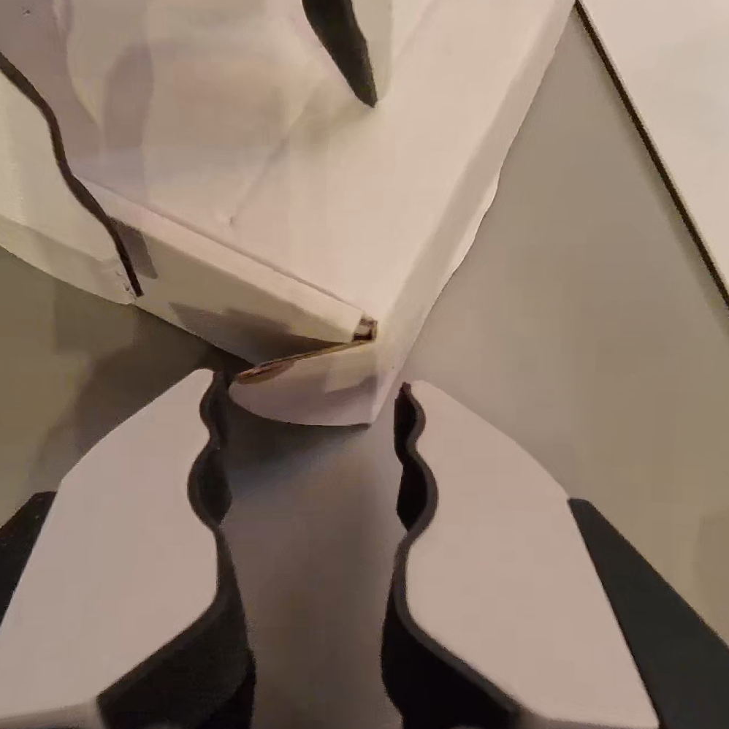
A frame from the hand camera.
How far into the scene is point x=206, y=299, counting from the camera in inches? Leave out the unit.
5.5

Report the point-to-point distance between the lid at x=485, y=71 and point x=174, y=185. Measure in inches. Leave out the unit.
3.1

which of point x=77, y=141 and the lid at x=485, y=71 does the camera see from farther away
lid at x=485, y=71

